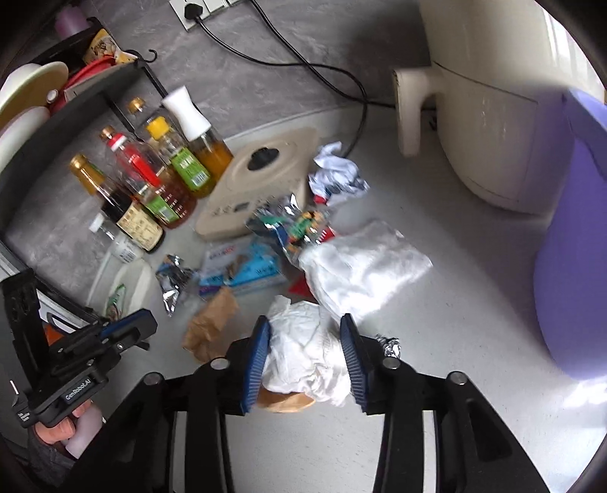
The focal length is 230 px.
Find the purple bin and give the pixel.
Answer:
(569, 247)

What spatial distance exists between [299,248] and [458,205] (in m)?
0.180

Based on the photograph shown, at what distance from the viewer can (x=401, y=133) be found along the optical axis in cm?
22.5

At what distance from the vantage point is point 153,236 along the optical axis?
14.59 inches

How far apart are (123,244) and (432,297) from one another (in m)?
0.499

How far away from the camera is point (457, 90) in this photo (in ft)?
0.447

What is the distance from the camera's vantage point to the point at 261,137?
401 millimetres

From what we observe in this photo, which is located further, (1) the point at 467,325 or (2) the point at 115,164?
(2) the point at 115,164

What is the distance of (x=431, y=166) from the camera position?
0.252 m

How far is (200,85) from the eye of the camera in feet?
1.028

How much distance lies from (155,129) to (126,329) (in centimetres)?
33.3

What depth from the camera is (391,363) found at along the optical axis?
2.96 inches

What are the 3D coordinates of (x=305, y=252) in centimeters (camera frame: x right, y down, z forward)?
(0.1, -0.5, 17.7)

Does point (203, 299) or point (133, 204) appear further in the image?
point (133, 204)

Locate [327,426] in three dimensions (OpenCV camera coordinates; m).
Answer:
(0.018, 0.130, 0.147)

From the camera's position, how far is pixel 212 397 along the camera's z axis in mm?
59

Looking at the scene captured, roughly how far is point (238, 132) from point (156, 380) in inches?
18.28

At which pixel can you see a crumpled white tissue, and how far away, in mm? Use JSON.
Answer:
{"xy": [303, 357], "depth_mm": 129}

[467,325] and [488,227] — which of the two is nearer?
[467,325]
